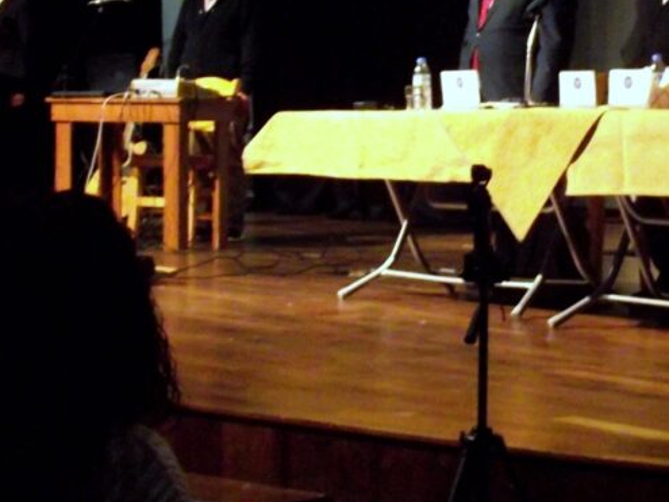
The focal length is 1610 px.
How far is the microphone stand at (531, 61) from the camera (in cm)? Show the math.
Opposite edges: (535, 20), (532, 106)
Actual size: about 26.5 cm
Apparent size = sqrt((535 - 532)^2 + (106 - 20)^2) = 86 px
Depth = focal length * actual size / apparent size = 1610 * 26.5 / 86 = 496.1 cm
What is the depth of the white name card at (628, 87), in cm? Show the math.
Opposite edges: (607, 83), (654, 83)
Actual size: about 12.8 cm
Apparent size = 654 - 607 = 47 px
Depth = focal length * actual size / apparent size = 1610 * 12.8 / 47 = 438.5 cm
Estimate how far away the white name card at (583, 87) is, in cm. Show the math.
Opposite edges: (558, 90), (601, 90)
Actual size: about 12.2 cm
Apparent size = 601 - 558 = 43 px
Depth = focal length * actual size / apparent size = 1610 * 12.2 / 43 = 456.8 cm
